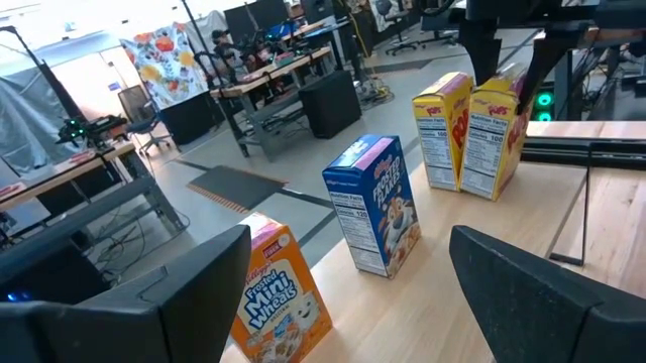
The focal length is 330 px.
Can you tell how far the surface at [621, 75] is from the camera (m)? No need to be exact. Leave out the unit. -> 2.1
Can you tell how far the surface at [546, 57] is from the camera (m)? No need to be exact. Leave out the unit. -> 0.3
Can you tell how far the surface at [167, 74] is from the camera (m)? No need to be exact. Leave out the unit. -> 4.5
